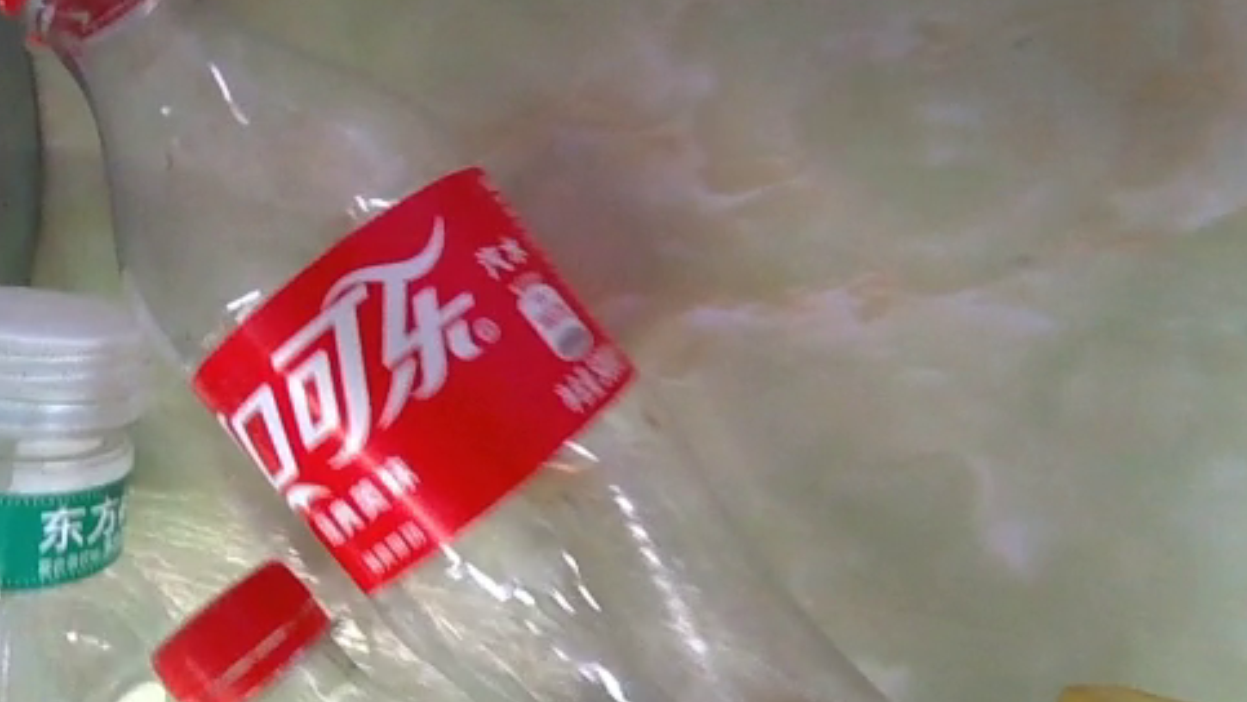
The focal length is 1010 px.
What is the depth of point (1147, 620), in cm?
20.5
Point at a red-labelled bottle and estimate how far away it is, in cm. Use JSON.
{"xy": [406, 378], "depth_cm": 14.9}
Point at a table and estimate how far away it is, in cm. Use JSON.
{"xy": [1064, 120], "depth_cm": 19.1}
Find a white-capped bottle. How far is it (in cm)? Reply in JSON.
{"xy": [6, 429], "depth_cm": 17.7}
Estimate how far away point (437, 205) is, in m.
0.157
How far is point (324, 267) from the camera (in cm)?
15.0
